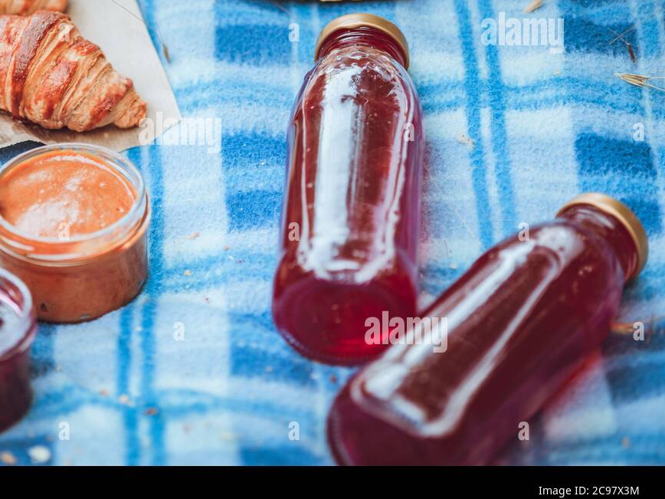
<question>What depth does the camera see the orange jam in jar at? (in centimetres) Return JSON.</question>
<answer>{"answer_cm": 77.1}</answer>
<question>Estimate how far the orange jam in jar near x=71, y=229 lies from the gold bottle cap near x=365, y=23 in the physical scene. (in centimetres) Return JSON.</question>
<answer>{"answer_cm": 20.6}</answer>
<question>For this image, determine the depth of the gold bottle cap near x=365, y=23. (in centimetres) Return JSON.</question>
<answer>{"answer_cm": 83.7}</answer>
